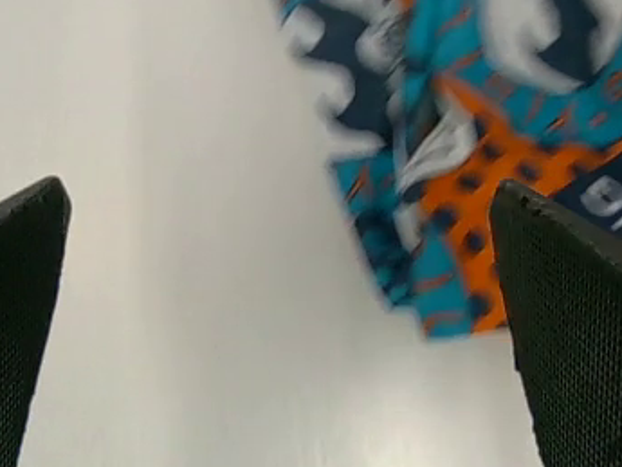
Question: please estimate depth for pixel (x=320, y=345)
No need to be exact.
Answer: 15 inches

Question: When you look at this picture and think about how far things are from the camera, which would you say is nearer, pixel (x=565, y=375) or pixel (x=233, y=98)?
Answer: pixel (x=565, y=375)

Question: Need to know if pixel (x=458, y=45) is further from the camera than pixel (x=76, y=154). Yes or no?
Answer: no

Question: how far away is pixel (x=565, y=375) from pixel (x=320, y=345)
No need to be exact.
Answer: 10 inches

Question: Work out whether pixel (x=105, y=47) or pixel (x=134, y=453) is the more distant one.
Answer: pixel (x=105, y=47)

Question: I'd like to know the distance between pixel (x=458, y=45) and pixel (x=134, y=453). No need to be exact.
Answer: 11 inches

